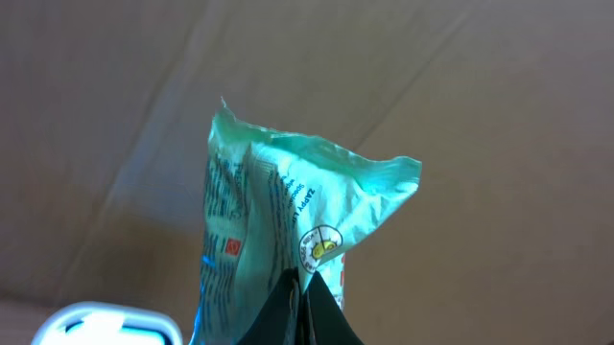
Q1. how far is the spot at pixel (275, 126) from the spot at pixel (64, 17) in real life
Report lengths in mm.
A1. About 140 mm, straight-line.

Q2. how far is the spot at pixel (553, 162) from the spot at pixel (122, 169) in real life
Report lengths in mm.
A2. About 373 mm, straight-line.

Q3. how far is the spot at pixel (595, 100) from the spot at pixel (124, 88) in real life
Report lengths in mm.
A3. About 365 mm, straight-line.

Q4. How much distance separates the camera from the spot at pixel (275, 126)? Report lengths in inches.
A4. Roughly 9.1 in from the viewpoint.

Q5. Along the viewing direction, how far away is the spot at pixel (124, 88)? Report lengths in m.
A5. I'd estimate 0.201 m.

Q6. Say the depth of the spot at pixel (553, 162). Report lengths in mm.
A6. Its depth is about 289 mm.

